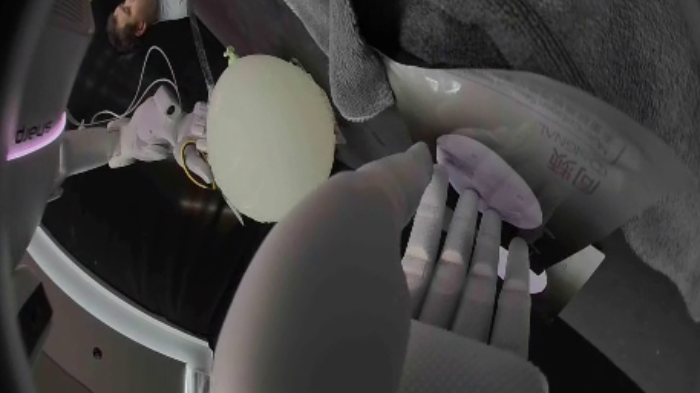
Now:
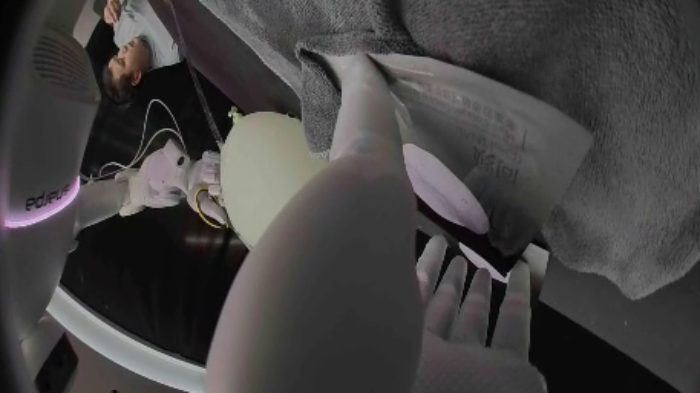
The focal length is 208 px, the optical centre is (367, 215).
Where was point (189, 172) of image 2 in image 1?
[179, 123]
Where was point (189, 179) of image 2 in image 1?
[178, 132]
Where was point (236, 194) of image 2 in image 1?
[220, 147]
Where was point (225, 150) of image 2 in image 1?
[214, 94]
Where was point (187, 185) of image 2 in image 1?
[176, 138]
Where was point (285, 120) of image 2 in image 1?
[284, 65]
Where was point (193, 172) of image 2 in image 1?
[184, 124]
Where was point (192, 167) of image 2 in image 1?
[183, 119]
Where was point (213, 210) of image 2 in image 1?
[199, 166]
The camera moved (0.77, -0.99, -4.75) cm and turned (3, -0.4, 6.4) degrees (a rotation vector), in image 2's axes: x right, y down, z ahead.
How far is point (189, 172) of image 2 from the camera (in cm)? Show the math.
Match in image 1: (179, 123)
Lens distortion: too large to triangulate
Estimated depth ≈ 33.9 cm
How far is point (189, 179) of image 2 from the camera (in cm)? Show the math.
Match in image 1: (178, 132)
Lens distortion: too large to triangulate
Estimated depth ≈ 33.7 cm
